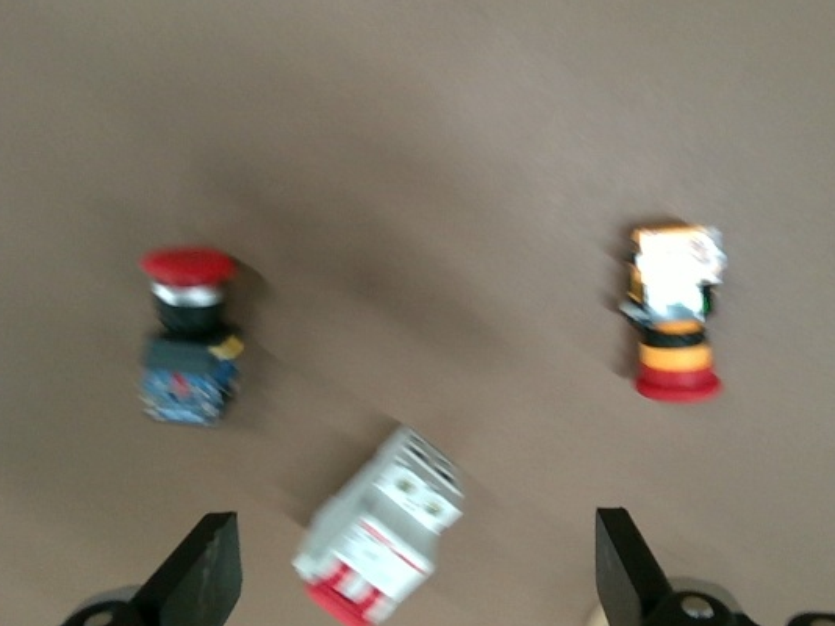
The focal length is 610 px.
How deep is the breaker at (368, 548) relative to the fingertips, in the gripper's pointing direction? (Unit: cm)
Around 8.4 cm to go.

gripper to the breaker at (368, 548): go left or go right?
Left, no doubt.

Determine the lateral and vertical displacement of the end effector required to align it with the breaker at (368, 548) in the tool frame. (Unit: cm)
It's 2.6 cm to the left and 5.5 cm down.

